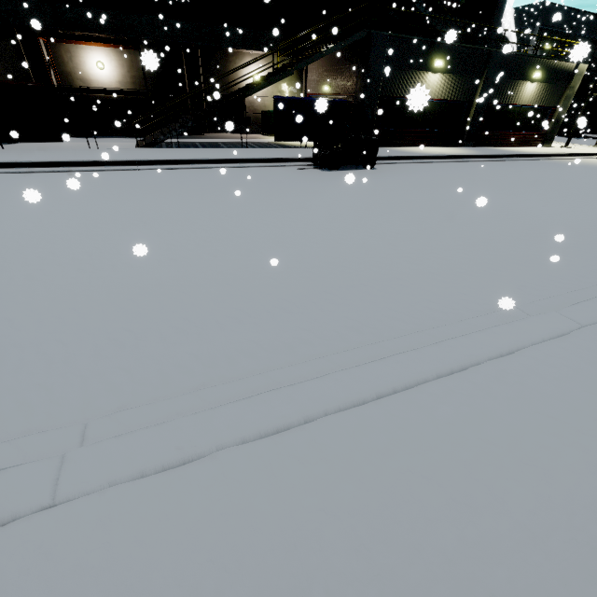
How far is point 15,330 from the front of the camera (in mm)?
3316

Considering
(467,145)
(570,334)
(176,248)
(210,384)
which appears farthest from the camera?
(467,145)

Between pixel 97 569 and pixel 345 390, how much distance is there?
1.79 metres

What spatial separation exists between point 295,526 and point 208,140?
19673 mm

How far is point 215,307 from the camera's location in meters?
3.86

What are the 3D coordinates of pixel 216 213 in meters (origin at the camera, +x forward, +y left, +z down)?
(6.98, 1.91, -2.00)

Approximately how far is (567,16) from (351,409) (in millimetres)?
70810

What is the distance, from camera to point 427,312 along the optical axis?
4.00m

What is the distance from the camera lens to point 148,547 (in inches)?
62.2

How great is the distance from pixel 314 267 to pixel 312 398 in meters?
2.84

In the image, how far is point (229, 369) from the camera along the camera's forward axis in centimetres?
298

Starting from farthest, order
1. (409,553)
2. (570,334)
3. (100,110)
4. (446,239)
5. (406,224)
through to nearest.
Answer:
(100,110) > (406,224) > (446,239) > (570,334) > (409,553)

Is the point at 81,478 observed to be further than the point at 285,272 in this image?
No

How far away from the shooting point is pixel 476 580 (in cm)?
153

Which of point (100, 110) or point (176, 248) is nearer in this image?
point (176, 248)

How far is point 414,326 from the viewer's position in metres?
3.71

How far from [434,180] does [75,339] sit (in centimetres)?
1209

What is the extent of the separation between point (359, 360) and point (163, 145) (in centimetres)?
1644

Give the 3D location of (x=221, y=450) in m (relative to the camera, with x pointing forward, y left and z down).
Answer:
(2.03, 0.52, 1.03)

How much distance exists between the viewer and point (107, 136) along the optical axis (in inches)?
663

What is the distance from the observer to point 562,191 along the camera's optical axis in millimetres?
10656

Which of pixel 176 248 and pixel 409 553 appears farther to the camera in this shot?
pixel 176 248

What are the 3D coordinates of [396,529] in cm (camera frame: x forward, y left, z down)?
(170, -56, 131)
